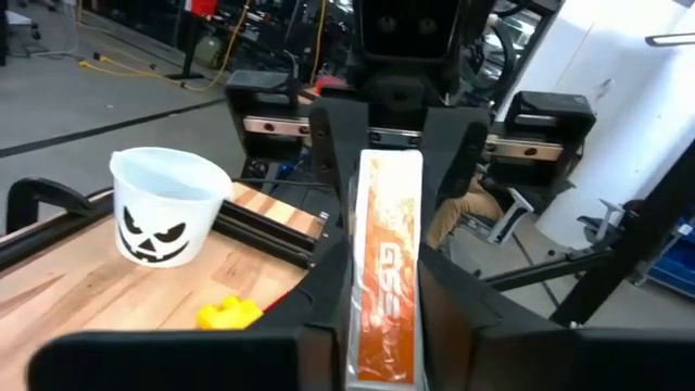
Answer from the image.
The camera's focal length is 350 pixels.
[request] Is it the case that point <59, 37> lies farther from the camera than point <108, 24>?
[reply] No.
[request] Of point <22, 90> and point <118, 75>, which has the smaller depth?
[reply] Point <22, 90>.
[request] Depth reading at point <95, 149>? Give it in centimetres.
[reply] About 220 cm.
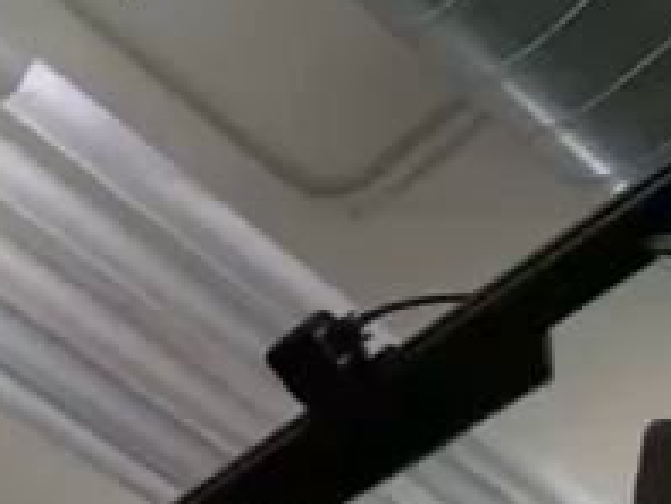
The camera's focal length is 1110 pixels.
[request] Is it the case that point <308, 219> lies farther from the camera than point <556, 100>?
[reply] Yes.
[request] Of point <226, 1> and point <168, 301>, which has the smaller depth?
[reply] Point <226, 1>.
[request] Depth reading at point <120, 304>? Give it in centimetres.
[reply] About 172 cm.
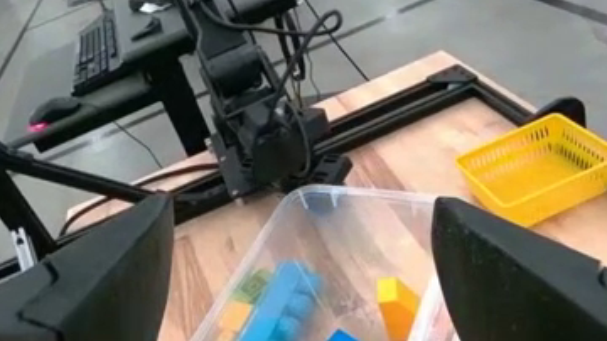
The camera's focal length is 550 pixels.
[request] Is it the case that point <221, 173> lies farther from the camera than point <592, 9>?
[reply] No.
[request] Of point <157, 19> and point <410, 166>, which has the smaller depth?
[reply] Point <410, 166>.
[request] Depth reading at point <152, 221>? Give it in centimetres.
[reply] About 9 cm.
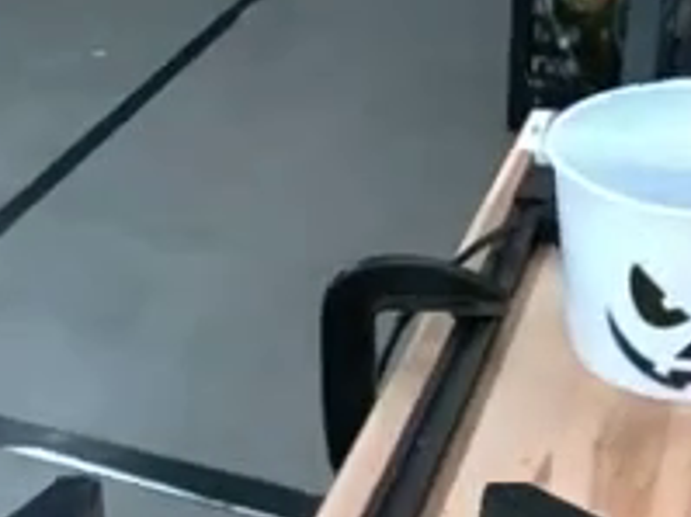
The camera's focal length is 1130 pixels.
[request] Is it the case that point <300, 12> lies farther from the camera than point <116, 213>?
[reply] Yes.
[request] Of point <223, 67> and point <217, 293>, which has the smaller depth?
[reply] Point <217, 293>.
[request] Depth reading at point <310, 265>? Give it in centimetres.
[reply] About 230 cm.
